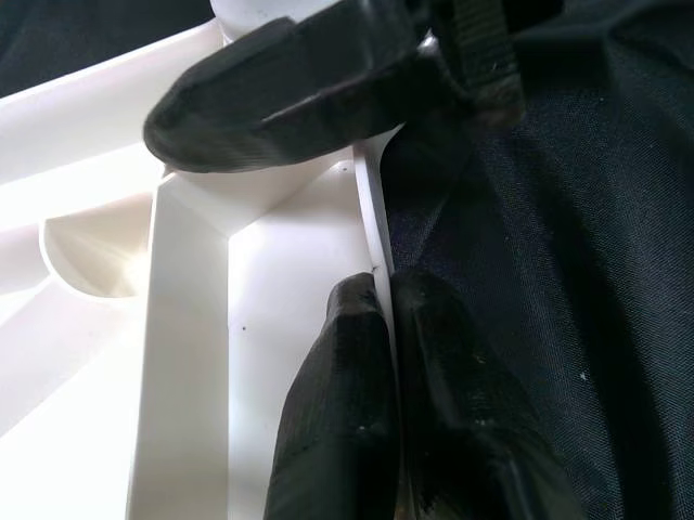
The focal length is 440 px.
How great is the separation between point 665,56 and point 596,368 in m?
0.085

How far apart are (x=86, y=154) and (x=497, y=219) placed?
0.467ft

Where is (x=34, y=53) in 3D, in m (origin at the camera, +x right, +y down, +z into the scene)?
(-0.137, -0.089, 0.190)

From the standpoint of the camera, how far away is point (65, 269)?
0.127 metres

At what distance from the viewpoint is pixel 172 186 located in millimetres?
125

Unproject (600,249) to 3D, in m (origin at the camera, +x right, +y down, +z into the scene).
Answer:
(0.060, -0.002, 0.105)

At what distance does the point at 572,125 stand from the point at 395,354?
0.083 metres

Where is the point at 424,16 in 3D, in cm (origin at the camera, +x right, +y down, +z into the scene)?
(1.2, -3.9, 7.0)

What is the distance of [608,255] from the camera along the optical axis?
0.104 m

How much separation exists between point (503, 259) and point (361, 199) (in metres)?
0.040

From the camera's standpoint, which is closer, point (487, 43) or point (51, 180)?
point (487, 43)

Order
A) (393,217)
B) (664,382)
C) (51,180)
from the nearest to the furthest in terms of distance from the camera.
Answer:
(664,382)
(393,217)
(51,180)

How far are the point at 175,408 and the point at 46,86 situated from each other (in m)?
0.110

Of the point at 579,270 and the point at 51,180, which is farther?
the point at 51,180

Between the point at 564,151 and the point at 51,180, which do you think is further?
the point at 51,180

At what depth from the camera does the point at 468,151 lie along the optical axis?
0.409ft

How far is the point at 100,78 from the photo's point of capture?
131mm

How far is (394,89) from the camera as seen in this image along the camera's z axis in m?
0.069

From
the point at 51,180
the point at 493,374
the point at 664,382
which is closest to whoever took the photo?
the point at 493,374

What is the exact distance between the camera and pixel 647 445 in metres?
0.092

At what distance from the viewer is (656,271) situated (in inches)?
3.99

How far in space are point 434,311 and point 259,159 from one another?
4.3 centimetres

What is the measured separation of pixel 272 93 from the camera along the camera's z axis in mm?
70
